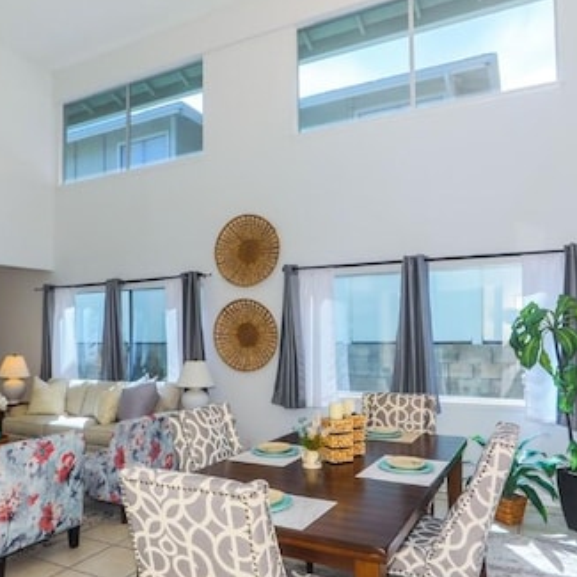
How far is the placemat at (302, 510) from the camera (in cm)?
201.0
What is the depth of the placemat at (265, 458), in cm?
281.8
